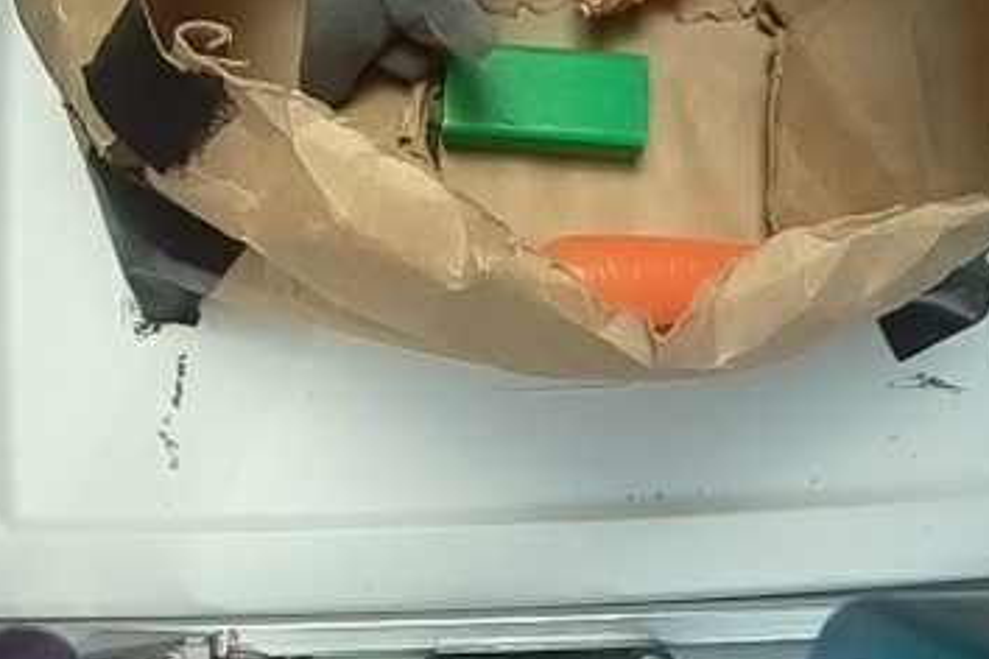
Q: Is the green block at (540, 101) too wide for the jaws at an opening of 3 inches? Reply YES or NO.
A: NO
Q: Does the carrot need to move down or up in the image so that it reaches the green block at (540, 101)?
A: up
